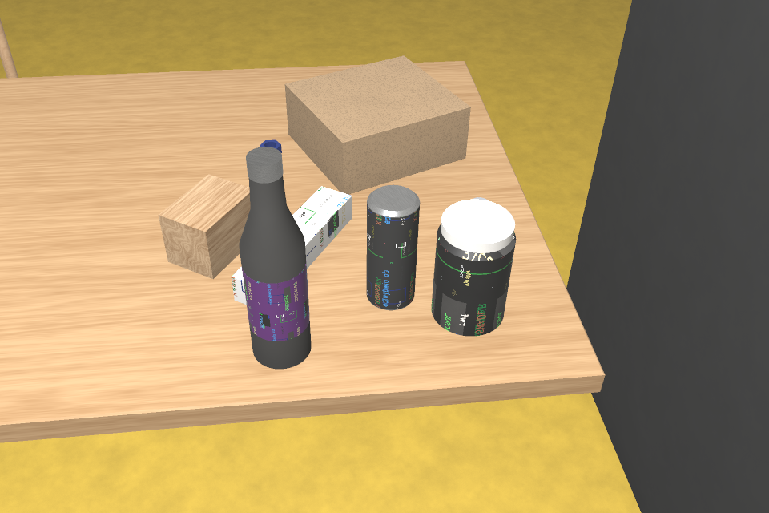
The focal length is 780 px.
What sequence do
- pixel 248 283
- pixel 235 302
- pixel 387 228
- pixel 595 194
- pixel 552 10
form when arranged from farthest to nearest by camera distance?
pixel 552 10, pixel 595 194, pixel 235 302, pixel 387 228, pixel 248 283

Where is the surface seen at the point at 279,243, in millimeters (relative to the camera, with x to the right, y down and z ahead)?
(-93, -12, 682)

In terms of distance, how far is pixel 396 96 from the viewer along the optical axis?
3.423 ft

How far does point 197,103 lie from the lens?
1.18 m

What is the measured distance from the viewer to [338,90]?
3.453ft

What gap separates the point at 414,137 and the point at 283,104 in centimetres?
27.5

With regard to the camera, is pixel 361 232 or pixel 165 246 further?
pixel 361 232

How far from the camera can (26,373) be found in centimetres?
76.5

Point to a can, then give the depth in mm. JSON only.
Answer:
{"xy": [392, 246], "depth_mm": 780}

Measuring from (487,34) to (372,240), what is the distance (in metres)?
2.33

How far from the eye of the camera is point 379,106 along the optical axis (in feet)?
3.35

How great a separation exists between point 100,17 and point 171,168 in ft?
7.41

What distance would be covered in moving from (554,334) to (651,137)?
1.876 ft

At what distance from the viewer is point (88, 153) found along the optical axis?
107.1cm

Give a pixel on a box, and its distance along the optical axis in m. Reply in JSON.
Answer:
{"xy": [376, 123], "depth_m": 0.989}

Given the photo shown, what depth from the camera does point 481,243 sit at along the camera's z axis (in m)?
0.73

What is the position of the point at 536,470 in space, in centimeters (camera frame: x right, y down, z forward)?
(28.4, 40.1, 145.0)

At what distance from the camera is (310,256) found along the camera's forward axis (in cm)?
88.9

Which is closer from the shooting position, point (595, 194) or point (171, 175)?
point (171, 175)
